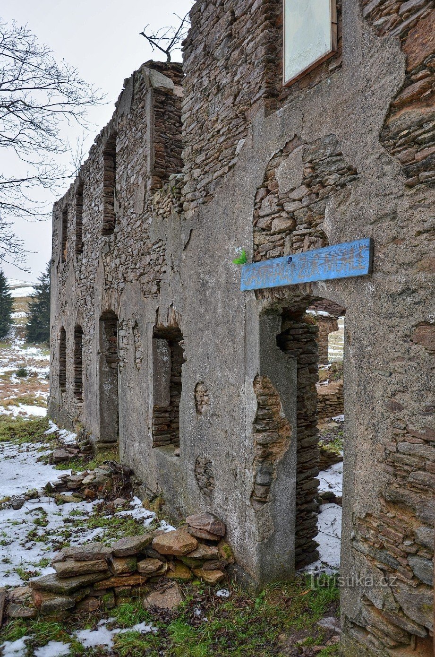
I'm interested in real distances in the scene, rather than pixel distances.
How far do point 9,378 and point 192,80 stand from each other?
21140 mm

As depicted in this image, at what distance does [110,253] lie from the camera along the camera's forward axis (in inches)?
306

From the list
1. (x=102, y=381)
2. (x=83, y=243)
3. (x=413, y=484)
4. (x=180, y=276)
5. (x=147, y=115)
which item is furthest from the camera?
(x=83, y=243)

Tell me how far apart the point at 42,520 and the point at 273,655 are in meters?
3.73

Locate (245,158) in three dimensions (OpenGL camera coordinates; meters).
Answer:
(0.26, 1.56, -3.82)

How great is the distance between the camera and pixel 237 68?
396cm

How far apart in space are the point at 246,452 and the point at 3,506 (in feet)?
13.7

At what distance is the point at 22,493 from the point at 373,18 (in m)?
7.12

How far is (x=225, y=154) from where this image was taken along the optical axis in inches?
165

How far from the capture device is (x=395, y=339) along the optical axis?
2.44m

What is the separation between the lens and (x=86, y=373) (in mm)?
9305

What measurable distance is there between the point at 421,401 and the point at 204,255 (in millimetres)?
2845

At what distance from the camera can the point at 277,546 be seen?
3639 millimetres

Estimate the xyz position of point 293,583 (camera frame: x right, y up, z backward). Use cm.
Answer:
(66, -223, -364)

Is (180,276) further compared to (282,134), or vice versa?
(180,276)

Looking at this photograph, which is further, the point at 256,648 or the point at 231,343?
the point at 231,343

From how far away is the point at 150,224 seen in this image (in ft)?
19.5

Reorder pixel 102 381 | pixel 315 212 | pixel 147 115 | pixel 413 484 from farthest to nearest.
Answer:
1. pixel 102 381
2. pixel 147 115
3. pixel 315 212
4. pixel 413 484

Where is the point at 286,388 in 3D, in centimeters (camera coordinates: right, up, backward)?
(62, -53, -373)

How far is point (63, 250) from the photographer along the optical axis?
1217 centimetres

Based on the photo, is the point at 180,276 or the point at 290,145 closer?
the point at 290,145

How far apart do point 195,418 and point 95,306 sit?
4.74m

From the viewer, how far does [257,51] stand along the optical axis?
144 inches
